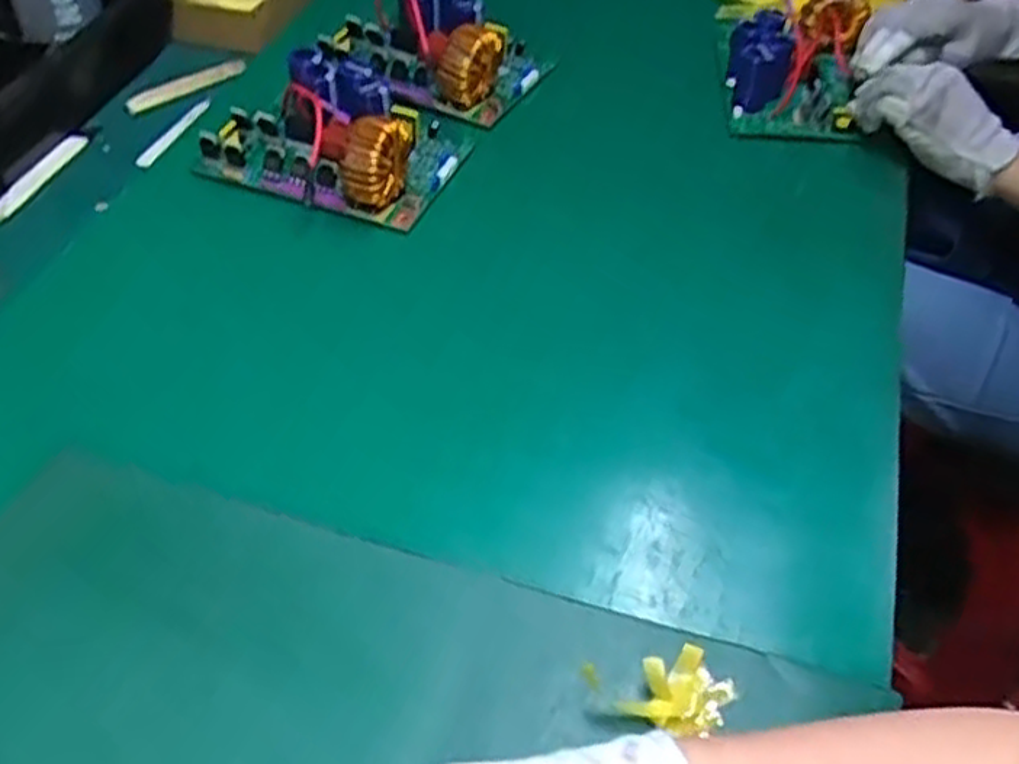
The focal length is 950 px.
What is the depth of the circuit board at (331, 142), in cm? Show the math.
Edge pixels: (231, 108), (456, 173)
Physical span ≈ 18.8 cm
Apparent span = √((456 − 231)² + (173 − 108)²) = 234 px
Depth = focal length × physical span ÷ apparent span = 950 × 18.8 ÷ 234 = 76.3 cm
